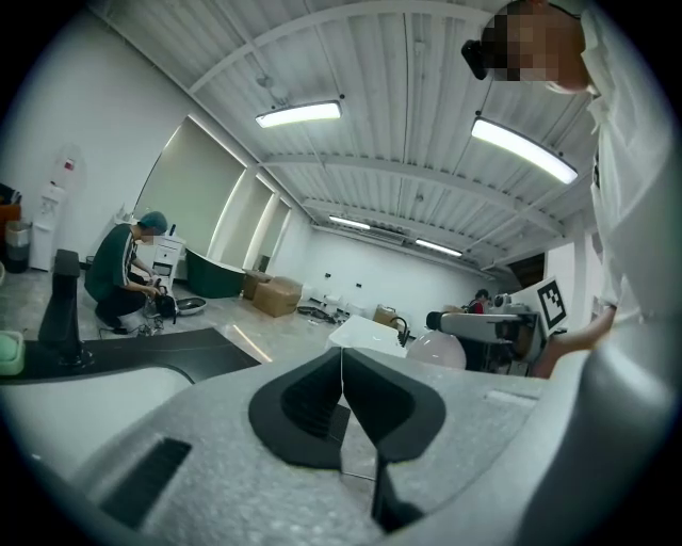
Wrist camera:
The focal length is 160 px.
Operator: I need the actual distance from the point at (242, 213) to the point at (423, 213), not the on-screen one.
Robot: 4.06 m
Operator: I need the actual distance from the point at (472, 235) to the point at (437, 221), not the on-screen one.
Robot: 0.96 m
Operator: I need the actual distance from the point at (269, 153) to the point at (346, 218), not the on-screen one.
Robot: 2.62 m
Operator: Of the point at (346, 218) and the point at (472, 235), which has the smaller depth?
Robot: the point at (472, 235)
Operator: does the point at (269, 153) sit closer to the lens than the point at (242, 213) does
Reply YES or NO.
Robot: YES
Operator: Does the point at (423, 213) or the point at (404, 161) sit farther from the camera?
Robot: the point at (423, 213)
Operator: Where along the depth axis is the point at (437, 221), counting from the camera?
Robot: 3.27 m
